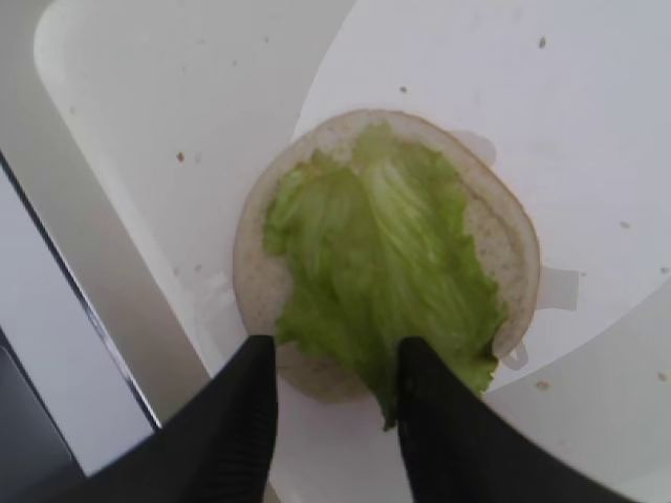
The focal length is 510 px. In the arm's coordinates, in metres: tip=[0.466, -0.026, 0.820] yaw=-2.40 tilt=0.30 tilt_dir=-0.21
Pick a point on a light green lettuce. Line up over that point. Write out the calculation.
Light green lettuce: at (367, 231)
Spot straight below the gripper: (342, 329)
Error right in the image ≈ 0.005 m
Error up in the image ≈ 0.025 m
Image right, in the arm's axes = (cos(yaw), sin(yaw)) = (cos(-2.40), sin(-2.40)) = (-0.737, -0.675)
Image up, in the arm's axes = (-sin(yaw), cos(yaw)) = (0.675, -0.737)
Move = error right · image right + error up · image up = 0.005 · (-0.737, -0.675) + 0.025 · (0.675, -0.737) = (0.013, -0.022) m
Goal = tip + move = (0.466, -0.026) + (0.013, -0.022) = (0.479, -0.048) m
Length of the move = √(0.013² + (-0.022)²) = 0.026 m
Lined up before the move (within 0.02 m)? 0.026 ≥ 0.02, so no
